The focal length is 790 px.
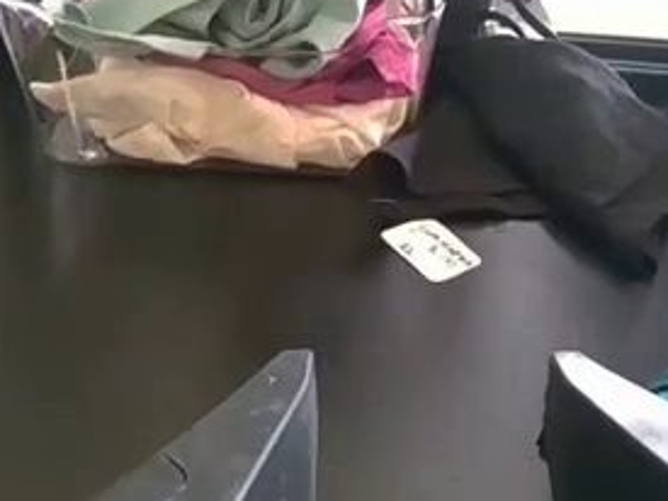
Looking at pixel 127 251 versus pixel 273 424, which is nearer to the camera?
pixel 273 424

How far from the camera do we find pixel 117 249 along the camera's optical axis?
429 mm

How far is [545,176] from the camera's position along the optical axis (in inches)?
18.47

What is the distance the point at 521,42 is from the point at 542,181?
0.372 ft

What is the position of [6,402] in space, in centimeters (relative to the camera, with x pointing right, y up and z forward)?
(-13.9, -6.5, 34.0)

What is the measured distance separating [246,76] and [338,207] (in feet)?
0.302

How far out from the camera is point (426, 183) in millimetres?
474

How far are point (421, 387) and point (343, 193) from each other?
161 millimetres

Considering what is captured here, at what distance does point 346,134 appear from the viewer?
0.470 meters

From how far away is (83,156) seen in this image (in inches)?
19.19

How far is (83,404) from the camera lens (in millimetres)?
341

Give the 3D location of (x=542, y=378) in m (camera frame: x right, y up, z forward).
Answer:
(0.096, -0.059, 0.362)

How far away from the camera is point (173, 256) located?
42.6cm

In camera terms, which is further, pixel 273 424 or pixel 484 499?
pixel 484 499

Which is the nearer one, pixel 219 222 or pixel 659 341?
pixel 659 341

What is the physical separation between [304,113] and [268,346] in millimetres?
157

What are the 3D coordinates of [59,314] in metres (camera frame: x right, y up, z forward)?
(-0.132, -0.031, 0.386)

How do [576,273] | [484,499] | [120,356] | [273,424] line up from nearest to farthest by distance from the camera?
[273,424]
[484,499]
[120,356]
[576,273]

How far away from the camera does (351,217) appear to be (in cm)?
45.9

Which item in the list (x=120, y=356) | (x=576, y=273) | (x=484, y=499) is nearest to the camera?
(x=484, y=499)

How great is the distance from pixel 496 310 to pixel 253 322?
12.2 cm

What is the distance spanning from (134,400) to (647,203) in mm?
300

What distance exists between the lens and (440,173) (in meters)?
0.484
